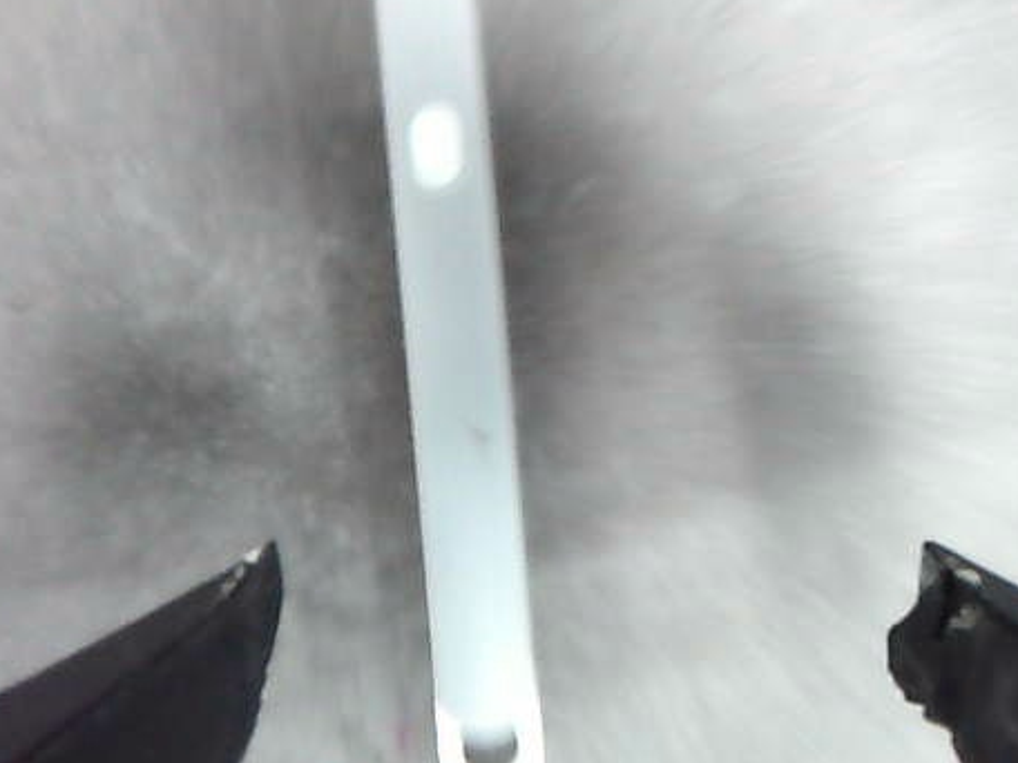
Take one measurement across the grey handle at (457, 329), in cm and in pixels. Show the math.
Actual size ≈ 2.0 cm
Edge pixels: (402, 334), (504, 325)
Apparent size = √((504 - 402)² + (334 - 325)²) = 102 px
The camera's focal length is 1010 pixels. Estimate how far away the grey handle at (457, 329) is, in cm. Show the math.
Depth = focal length · actual size / apparent size = 1010 · 2.0 / 102 = 19.8 cm
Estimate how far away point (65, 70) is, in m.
0.203
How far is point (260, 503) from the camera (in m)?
0.195
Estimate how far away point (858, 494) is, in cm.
21.7
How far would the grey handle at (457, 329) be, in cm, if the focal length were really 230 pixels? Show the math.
Depth = focal length · actual size / apparent size = 230 · 2.0 / 102 = 4.5 cm
